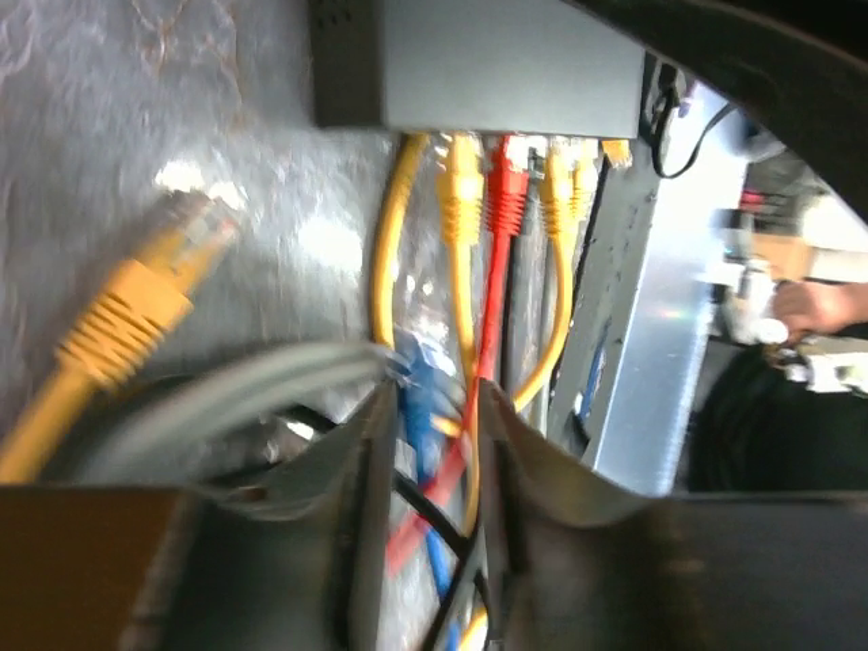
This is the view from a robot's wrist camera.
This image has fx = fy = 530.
[request] Is the fingertip distance to the blurred blue plug seen at (414, 407) shorter than 1.3 cm?
[reply] no
[request] how far from the red plug seen at (505, 197) are the gripper tips right now
[reply] 7.9 cm
[request] Which side would I find the loose yellow plug seen at (143, 292) on relative to my fingers, left or right?
[reply] left
